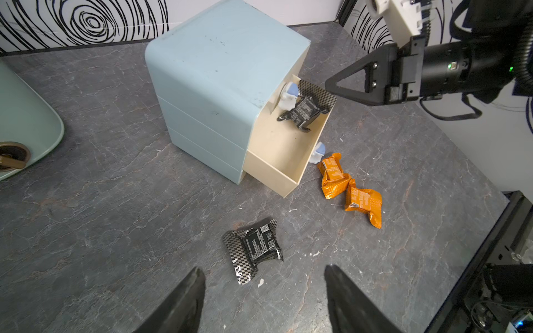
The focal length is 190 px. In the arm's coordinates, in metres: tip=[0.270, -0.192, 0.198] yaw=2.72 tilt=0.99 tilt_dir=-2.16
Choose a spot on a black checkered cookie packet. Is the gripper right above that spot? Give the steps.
Black checkered cookie packet: pixel (245, 267)
Spot straight below the gripper: (229, 276)
Error right in the image ≈ 0.020 m
Error up in the image ≈ 0.010 m
Image right, in the arm's axes = (cos(yaw), sin(yaw)) = (cos(2.72), sin(2.72)) = (-0.912, 0.409)
Image up, in the arm's axes = (-sin(yaw), cos(yaw)) = (-0.409, -0.912)
Move = error right * image right + error up * image up = 0.020 * (-0.912, 0.409) + 0.010 * (-0.409, -0.912) = (-0.022, -0.001) m
New position = tip + move = (0.270, -0.192) + (-0.022, -0.001) = (0.248, -0.193) m
Length of the move = sqrt((-0.022)^2 + (-0.001)^2) = 0.022 m
Lined up (within 0.02 m)? 0.022 >= 0.02, so no
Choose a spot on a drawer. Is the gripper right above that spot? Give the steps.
Drawer: pixel (280, 147)
Spot straight below the gripper: (229, 276)
Error right in the image ≈ 0.059 m
Error up in the image ≈ 0.168 m
Image right, in the arm's axes = (cos(yaw), sin(yaw)) = (cos(2.72), sin(2.72)) = (-0.912, 0.409)
Image up, in the arm's axes = (-sin(yaw), cos(yaw)) = (-0.409, -0.912)
Move = error right * image right + error up * image up = 0.059 * (-0.912, 0.409) + 0.168 * (-0.409, -0.912) = (-0.123, -0.129) m
New position = tip + move = (0.270, -0.192) + (-0.123, -0.129) = (0.147, -0.321) m
Length of the move = sqrt((-0.123)^2 + (-0.129)^2) = 0.178 m
Lined up (within 0.02 m)? 0.178 >= 0.02, so no
